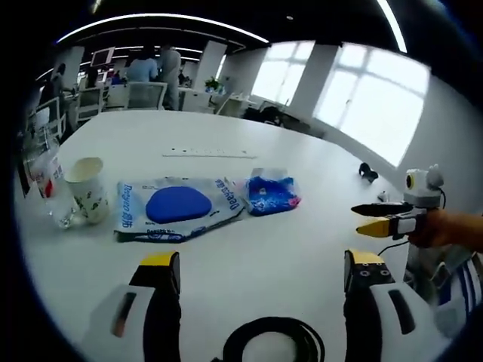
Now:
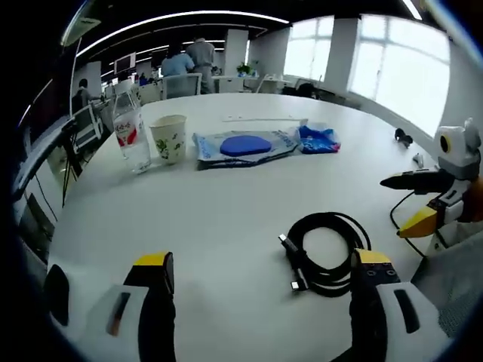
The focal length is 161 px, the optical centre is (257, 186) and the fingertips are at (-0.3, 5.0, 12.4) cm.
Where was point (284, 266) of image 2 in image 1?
out of view
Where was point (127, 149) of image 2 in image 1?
[47, 202]
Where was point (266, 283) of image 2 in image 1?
out of view
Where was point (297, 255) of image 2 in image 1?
out of view
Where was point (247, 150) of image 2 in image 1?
[179, 214]
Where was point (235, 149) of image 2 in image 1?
[164, 212]
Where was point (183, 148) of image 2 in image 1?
[104, 204]
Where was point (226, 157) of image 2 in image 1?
[150, 226]
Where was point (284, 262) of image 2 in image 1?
out of view
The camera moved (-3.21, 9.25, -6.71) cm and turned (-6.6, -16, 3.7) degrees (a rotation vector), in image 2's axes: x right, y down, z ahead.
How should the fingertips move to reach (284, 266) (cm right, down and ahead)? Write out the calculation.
Match in image 1: out of view, so can't triangulate
Estimated depth ≈ 15.7 cm
Right of the camera ≈ 3.0 cm
Down from the camera ≈ 8.7 cm
From the fingertips = (right, down, depth) - fingertips = (3.0, 8.7, 15.7) - (-0.3, 5.0, 12.4) = (3.3, 3.7, 3.3) cm
Would the fingertips close on that exact spot? no
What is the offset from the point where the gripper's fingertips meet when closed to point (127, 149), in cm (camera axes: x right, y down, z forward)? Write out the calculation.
Match in image 1: (47, 202)
Lens distortion: too large to triangulate
Estimated depth ≈ 20.5 cm
Right of the camera ≈ -22.4 cm
Down from the camera ≈ -6.3 cm
From the fingertips = (right, down, depth) - fingertips = (-22.4, -6.3, 20.5) - (-0.3, 5.0, 12.4) = (-22.1, -11.3, 8.1) cm
Would the fingertips close on that exact spot? no
